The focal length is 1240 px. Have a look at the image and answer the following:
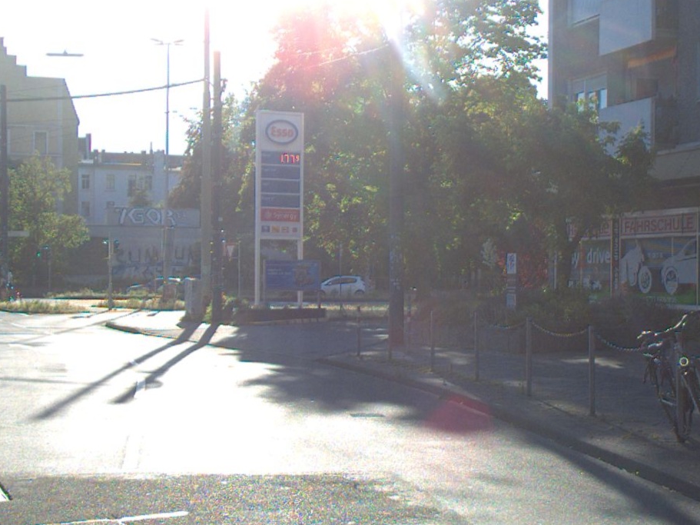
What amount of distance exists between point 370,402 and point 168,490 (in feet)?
23.9

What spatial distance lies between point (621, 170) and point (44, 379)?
570 inches

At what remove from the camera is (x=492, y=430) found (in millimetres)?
13135

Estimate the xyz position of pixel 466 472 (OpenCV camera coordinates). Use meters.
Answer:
(0.97, 1.67, 10.35)

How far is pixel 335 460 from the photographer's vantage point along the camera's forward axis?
10845 mm

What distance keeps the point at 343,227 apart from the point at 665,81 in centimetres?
2000

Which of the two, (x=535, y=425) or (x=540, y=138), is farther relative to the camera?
(x=540, y=138)

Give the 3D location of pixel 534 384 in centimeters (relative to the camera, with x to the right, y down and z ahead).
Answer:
(260, 164, 1734)

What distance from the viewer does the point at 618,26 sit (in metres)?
32.2

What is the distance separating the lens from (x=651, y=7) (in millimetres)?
30594

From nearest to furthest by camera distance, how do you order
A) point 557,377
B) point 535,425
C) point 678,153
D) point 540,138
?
point 535,425 → point 557,377 → point 540,138 → point 678,153

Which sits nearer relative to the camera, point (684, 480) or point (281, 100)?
point (684, 480)

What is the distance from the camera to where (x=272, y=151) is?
46.0m

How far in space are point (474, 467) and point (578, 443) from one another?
5.37ft

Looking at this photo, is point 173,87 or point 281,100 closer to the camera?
point 173,87

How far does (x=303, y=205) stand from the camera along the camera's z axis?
46.5 metres

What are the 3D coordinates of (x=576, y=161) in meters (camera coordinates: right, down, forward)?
(4.75, -2.03, 25.82)

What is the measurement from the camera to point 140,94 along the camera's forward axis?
39704 millimetres

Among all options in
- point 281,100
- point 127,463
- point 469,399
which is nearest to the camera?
point 127,463

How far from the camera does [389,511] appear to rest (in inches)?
327

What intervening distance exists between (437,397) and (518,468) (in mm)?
6720

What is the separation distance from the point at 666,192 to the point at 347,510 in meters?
24.4

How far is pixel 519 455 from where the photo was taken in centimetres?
1121
